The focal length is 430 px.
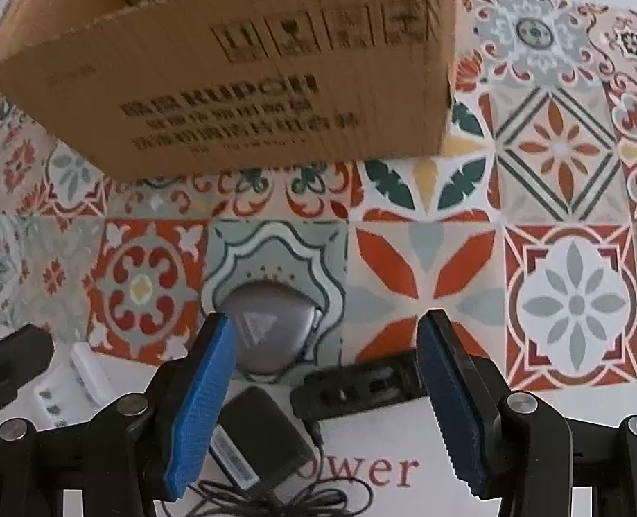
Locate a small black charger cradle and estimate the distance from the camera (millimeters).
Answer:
(359,382), 195 millimeters

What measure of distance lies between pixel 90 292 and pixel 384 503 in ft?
0.81

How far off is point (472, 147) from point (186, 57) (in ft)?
0.59

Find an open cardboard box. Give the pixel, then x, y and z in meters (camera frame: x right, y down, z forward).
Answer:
(242, 67), at (-0.033, -0.080, 0.167)

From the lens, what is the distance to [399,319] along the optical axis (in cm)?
24.0

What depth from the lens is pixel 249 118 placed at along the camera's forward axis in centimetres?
20.9

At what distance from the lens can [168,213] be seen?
11.31 inches

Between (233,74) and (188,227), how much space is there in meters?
0.14

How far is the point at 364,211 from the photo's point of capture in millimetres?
259

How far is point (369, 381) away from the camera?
196mm

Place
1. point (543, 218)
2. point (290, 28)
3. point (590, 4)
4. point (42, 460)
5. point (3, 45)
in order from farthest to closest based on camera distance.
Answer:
point (590, 4), point (543, 218), point (3, 45), point (290, 28), point (42, 460)

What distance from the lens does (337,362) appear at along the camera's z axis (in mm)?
242

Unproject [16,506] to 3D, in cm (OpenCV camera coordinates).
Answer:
(-5.5, 4.7, 5.3)

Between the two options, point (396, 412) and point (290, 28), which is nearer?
point (290, 28)

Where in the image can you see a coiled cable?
[267, 512]

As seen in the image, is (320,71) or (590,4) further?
(590,4)

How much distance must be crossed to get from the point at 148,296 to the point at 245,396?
10.3 cm

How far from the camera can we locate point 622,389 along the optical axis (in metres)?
0.20

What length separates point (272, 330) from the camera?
0.23m

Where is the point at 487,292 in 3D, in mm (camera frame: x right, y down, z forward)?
(97, 21, 232)

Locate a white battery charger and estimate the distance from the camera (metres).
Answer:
(68, 387), 0.266 metres
